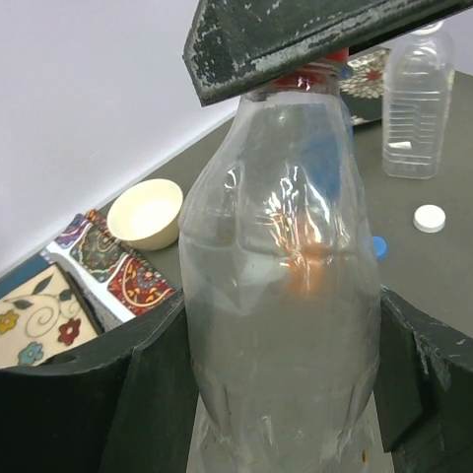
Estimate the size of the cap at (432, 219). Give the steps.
Actual span: about 3.9 cm
Opposite edges: (414, 219), (444, 219)
Span in pixels = 444 - 414 = 30 px
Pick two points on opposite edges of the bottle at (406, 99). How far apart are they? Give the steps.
Actual span: about 8.1 cm
Opposite edges: (383, 98), (449, 101)
Span in pixels = sqrt((449 - 383)^2 + (101 - 98)^2) = 66 px
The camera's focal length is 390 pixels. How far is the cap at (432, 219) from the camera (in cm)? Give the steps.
Distance = focal length * actual span / span in pixels = 390 * 3.9 / 30 = 50.7 cm
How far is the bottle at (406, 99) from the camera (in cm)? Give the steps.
Distance = focal length * actual span / span in pixels = 390 * 8.1 / 66 = 47.9 cm
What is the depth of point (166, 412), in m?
0.096
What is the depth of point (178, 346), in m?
0.106
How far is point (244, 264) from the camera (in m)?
0.092
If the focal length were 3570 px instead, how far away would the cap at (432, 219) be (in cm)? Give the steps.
Distance = focal length * actual span / span in pixels = 3570 * 3.9 / 30 = 464.1 cm
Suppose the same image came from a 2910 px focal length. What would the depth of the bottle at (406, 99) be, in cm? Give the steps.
Distance = focal length * actual span / span in pixels = 2910 * 8.1 / 66 = 357.1 cm
